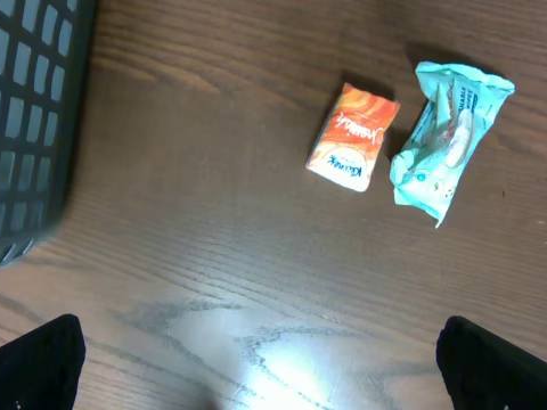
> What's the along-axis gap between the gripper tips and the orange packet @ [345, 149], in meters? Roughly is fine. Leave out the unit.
0.21
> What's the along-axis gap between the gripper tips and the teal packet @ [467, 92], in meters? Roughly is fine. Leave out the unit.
0.21
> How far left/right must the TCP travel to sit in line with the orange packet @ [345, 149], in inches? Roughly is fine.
right: 3
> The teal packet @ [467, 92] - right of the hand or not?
yes
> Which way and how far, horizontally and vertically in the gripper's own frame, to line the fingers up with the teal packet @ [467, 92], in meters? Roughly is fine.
right: 0.15; up: 0.03
